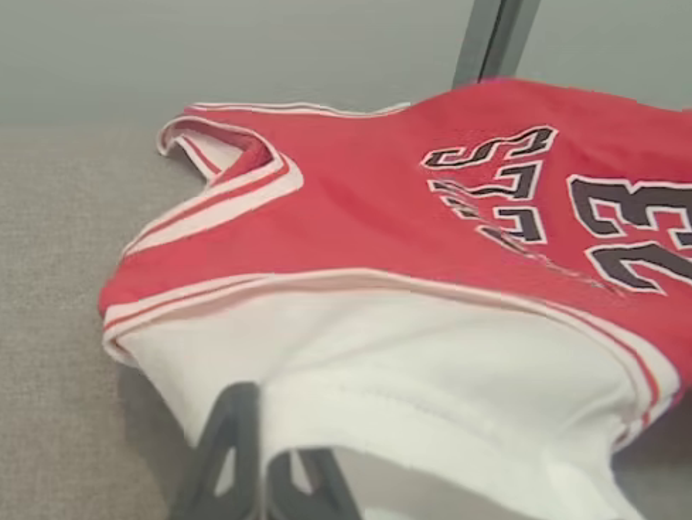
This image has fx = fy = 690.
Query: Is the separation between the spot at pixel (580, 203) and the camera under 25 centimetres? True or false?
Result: False.
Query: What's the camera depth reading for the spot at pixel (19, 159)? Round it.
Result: About 35 centimetres.
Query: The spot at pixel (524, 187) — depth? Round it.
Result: About 35 centimetres.
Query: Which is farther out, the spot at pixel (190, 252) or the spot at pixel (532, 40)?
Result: The spot at pixel (532, 40).
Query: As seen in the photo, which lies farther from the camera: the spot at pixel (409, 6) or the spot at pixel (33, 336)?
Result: The spot at pixel (409, 6).
